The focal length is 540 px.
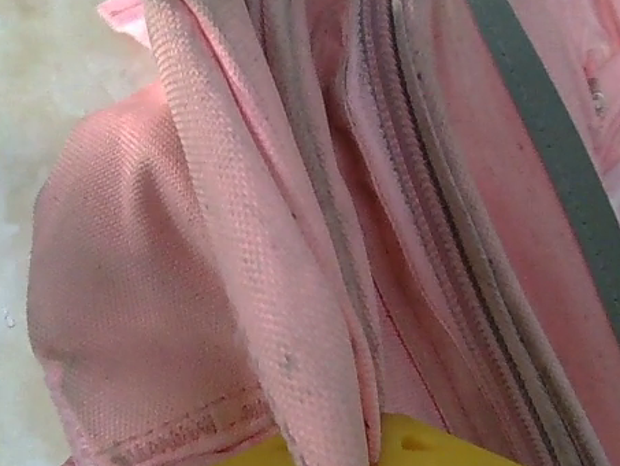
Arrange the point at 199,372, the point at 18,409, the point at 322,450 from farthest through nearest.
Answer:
1. the point at 18,409
2. the point at 199,372
3. the point at 322,450

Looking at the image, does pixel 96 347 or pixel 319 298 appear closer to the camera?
pixel 319 298

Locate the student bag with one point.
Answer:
(497, 224)

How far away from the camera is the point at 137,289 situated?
0.10 m

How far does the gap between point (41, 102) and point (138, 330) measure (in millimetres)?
224

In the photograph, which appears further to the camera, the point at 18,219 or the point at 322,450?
the point at 18,219

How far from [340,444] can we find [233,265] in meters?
0.03

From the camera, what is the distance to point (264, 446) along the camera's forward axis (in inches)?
3.12

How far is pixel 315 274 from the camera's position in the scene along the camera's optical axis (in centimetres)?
7.2

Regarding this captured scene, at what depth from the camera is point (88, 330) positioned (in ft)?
0.34

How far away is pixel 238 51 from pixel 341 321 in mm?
44

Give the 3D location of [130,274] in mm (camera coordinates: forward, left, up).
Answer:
(104, 34, -8)

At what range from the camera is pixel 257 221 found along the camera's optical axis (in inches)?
2.92

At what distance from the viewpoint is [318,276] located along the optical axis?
7.3 centimetres

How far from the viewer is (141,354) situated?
10.3 cm

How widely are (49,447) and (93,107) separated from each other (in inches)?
6.61

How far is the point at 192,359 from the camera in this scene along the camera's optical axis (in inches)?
3.97

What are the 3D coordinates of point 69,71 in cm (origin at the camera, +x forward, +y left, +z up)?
(29.0, 12.5, 8.4)
